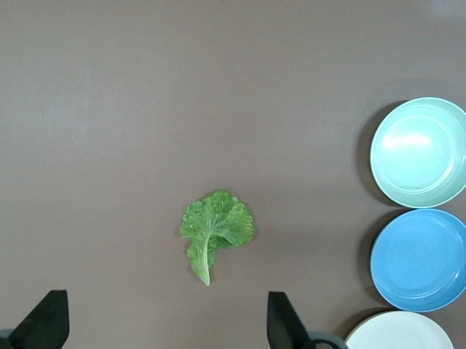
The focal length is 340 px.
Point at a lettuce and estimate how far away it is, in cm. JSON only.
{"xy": [218, 222], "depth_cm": 60.6}
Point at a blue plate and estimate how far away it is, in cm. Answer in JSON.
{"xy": [418, 255], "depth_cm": 64.0}
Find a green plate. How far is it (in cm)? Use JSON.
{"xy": [418, 146], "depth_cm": 61.8}
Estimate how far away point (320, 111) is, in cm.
61.5
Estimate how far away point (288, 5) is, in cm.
59.6
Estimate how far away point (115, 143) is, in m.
0.61
